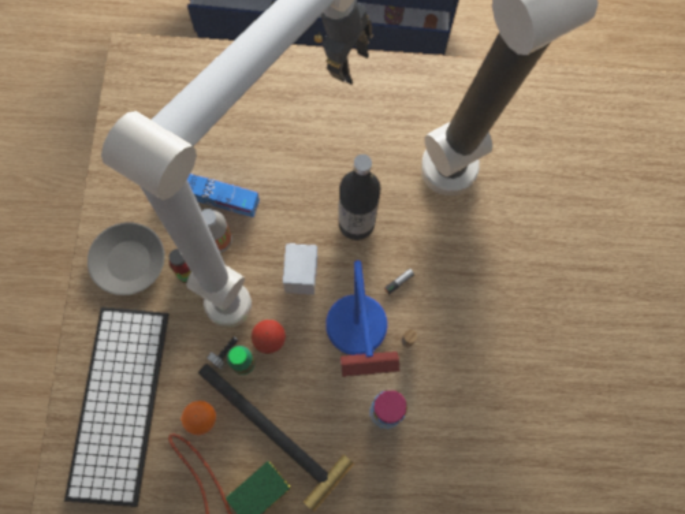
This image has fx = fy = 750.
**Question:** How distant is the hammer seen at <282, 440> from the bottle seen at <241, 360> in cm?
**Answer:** about 17 centimeters

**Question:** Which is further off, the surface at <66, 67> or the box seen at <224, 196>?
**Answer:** the surface at <66, 67>

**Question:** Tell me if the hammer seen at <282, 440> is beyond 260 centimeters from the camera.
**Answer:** no

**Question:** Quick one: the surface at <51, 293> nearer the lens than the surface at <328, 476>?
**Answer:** no

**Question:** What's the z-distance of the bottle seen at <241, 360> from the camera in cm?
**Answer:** about 136 centimeters

